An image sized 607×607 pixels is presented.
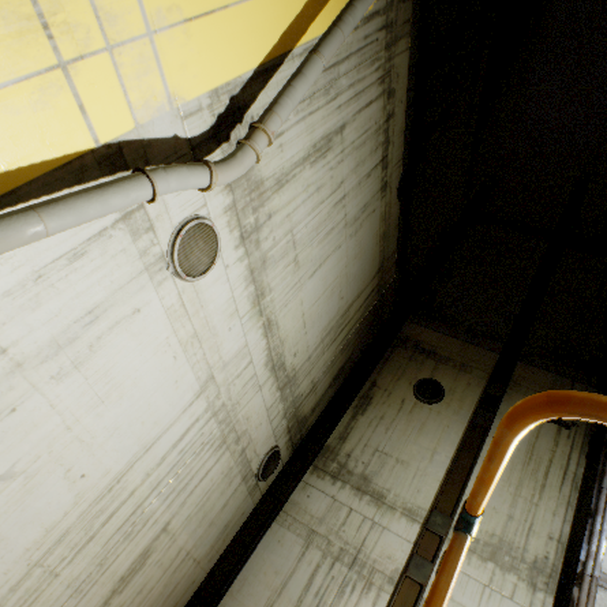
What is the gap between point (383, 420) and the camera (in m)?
11.0

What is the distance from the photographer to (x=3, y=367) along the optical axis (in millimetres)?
4029

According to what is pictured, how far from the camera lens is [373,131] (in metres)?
8.66

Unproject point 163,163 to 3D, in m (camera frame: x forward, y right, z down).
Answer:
(4.82, -1.47, -1.46)

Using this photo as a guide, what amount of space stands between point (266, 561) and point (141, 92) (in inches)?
342

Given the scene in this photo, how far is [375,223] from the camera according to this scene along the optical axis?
10.2 meters

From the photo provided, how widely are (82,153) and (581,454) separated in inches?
447

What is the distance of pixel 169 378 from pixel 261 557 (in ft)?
17.6

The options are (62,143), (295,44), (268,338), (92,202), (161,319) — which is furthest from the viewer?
(268,338)

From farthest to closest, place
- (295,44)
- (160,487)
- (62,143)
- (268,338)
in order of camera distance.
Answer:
(268,338), (160,487), (295,44), (62,143)

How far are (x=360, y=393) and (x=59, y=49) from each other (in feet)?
32.2

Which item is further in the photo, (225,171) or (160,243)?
(160,243)

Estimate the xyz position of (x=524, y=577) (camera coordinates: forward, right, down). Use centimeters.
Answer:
(806, 439, 545)

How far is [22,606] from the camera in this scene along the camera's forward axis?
497cm

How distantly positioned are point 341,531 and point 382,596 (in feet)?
4.85

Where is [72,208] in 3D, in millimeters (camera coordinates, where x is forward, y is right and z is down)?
(3561, -1785, -727)

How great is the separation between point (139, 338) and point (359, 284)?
20.7ft

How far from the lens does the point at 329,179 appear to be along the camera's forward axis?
25.7 feet

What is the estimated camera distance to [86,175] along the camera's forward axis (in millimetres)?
4172

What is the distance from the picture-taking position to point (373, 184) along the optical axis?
9435mm

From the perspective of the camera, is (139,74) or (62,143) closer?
(62,143)

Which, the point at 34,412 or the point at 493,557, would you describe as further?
the point at 493,557

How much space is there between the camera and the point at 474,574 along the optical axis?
820 cm
